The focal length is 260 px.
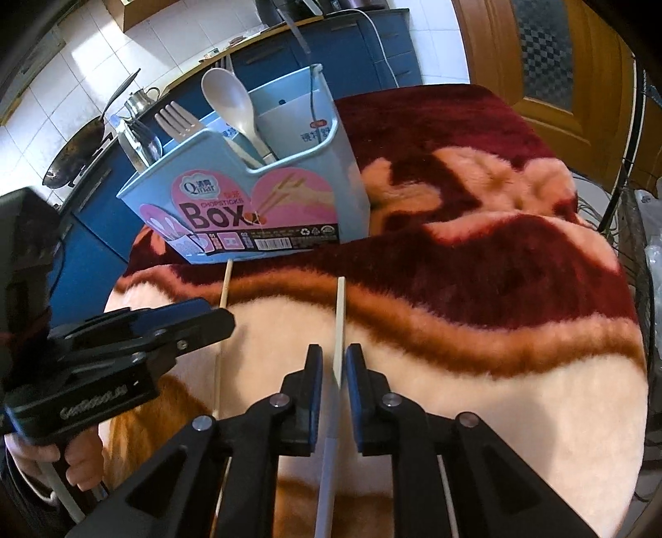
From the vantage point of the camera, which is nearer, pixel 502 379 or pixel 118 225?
pixel 502 379

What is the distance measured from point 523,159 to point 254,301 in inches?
9.51

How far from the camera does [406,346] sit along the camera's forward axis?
11.7cm

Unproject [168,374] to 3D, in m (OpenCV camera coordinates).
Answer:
(-0.130, 0.069, 0.163)

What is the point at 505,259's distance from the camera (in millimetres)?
116

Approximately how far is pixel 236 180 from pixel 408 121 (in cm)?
20.9

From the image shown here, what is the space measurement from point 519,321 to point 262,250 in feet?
0.561

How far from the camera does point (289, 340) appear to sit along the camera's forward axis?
0.464 feet

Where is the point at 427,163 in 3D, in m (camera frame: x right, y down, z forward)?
(0.078, -0.101, 0.180)

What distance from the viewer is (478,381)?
0.095 metres

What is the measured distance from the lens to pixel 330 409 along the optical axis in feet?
0.370

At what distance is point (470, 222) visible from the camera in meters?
0.134

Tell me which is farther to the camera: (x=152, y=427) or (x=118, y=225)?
(x=118, y=225)

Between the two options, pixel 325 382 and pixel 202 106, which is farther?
pixel 202 106

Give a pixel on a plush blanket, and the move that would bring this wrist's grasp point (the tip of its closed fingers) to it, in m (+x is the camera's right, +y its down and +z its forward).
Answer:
(475, 372), offset (0.064, 0.002, -0.031)

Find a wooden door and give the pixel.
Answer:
(558,54)

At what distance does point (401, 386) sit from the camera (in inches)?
4.25

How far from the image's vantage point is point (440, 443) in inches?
2.37

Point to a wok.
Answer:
(74, 152)

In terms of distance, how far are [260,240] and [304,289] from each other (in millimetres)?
50
